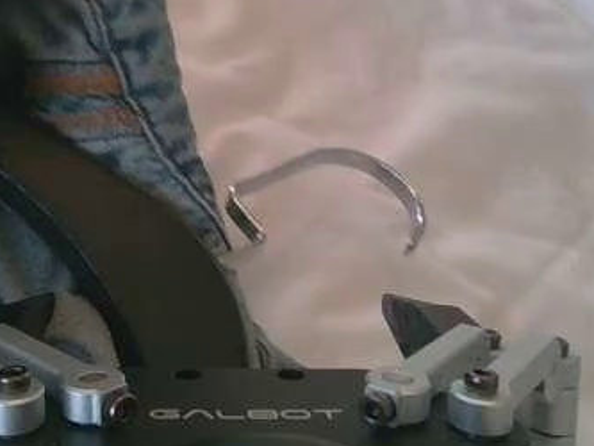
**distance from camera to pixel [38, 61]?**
The camera is 225 mm from pixel [38, 61].

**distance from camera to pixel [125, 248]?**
The camera is 214 mm from pixel [125, 248].

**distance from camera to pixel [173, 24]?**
The camera is 350 mm from pixel [173, 24].

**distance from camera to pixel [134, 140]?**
The camera is 235 mm from pixel [134, 140].

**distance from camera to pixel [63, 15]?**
The camera is 219 mm from pixel [63, 15].

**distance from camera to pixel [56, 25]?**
The camera is 220 mm from pixel [56, 25].

